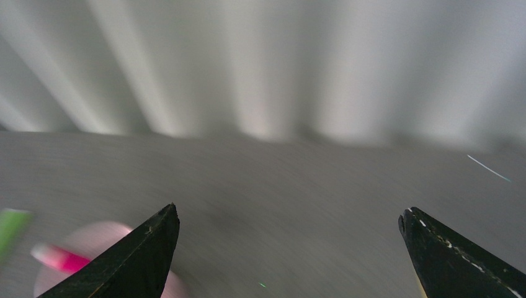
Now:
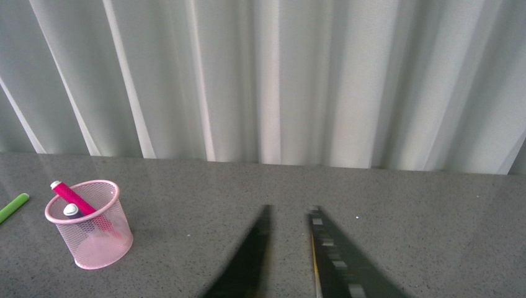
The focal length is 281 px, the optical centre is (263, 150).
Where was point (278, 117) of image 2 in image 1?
[356, 83]
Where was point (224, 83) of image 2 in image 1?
[274, 35]
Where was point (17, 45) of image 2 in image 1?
out of view
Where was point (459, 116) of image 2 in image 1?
out of view
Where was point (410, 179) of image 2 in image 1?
out of view
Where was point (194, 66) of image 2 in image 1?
[225, 10]
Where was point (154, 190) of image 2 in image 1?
[196, 194]
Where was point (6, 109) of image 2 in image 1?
out of view
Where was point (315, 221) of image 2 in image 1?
on the gripper
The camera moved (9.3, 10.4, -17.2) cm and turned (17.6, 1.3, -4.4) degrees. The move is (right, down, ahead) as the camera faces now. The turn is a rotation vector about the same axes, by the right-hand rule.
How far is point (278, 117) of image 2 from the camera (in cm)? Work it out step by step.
Match in image 1: (356, 83)
Lens distortion: too large to triangulate
Depth by eye ≈ 58.5 cm
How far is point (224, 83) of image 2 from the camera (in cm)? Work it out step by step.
Match in image 1: (274, 35)
Lens distortion: too large to triangulate
Depth by eye ≈ 56.9 cm
